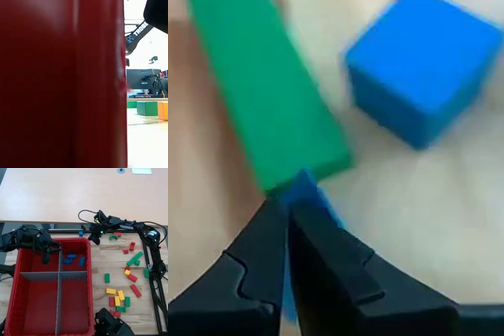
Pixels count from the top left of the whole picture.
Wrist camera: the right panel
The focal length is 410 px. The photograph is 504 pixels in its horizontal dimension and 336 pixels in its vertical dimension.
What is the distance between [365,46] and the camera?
0.382 ft

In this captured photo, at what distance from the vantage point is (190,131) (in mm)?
151

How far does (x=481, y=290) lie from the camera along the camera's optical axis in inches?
4.86

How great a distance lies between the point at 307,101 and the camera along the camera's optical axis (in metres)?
0.132

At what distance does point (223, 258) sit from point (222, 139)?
8.5 centimetres

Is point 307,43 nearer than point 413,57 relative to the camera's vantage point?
No

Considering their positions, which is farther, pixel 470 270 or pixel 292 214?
pixel 470 270

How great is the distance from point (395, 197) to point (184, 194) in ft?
0.240

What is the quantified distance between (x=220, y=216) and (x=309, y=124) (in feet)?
0.147

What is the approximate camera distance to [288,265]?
0.092 metres

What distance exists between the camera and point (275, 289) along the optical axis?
63 mm

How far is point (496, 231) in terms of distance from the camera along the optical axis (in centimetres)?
12.8

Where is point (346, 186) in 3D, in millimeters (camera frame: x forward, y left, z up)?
(137, -3, -6)

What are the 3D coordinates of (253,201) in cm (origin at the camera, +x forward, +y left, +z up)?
(13.9, 2.8, -1.2)

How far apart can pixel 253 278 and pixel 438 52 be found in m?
0.079

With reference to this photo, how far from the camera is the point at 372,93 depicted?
0.124 m
